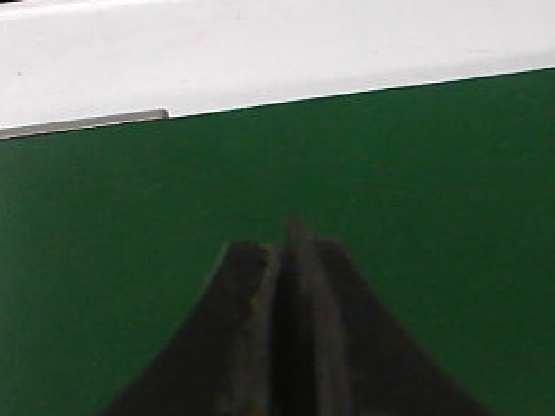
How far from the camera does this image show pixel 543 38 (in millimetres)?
481

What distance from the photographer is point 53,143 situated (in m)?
0.363

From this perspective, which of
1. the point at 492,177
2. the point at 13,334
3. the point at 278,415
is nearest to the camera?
the point at 278,415

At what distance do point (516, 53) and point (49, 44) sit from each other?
26.1 cm

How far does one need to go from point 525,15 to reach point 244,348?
0.444m

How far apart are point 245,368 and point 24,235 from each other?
0.270m

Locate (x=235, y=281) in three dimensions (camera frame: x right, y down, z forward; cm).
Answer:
(-0.5, 0.9, 10.7)

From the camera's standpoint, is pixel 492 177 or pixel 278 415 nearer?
pixel 278 415

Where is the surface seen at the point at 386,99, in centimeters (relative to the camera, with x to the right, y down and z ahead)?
(4.6, -4.5, 36.9)

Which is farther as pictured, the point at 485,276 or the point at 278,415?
the point at 485,276

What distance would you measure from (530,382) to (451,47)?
23.4 cm

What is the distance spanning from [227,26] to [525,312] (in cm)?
26.0

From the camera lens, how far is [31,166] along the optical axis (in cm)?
35.7

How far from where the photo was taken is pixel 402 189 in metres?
0.343

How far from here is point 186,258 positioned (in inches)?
13.05

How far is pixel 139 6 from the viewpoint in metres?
0.512

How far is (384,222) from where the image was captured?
0.335 meters

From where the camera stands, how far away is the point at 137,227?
13.38 inches

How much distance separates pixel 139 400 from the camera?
8.0cm

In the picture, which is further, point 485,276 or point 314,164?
point 314,164

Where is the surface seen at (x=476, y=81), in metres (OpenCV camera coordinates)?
(0.085, -0.053, 0.372)

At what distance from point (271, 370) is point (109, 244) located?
232 mm

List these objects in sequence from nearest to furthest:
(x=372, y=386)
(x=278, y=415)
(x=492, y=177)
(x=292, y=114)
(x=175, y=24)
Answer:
(x=372, y=386) → (x=278, y=415) → (x=492, y=177) → (x=292, y=114) → (x=175, y=24)
